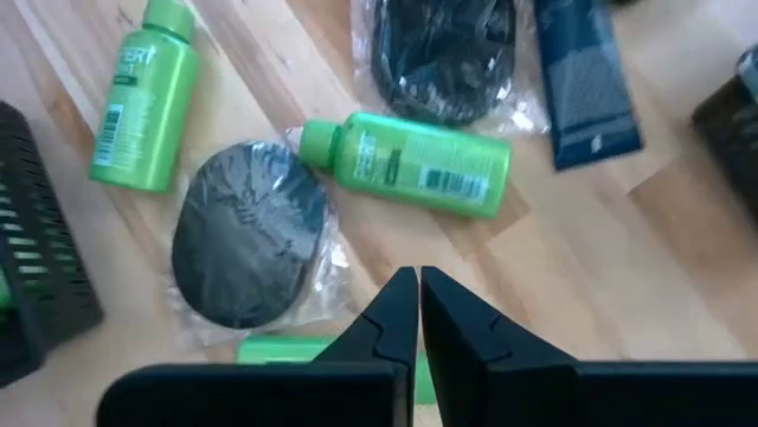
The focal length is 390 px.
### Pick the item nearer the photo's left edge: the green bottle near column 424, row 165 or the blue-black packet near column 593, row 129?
the green bottle

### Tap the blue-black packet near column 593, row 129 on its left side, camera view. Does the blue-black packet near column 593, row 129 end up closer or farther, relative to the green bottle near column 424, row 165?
farther

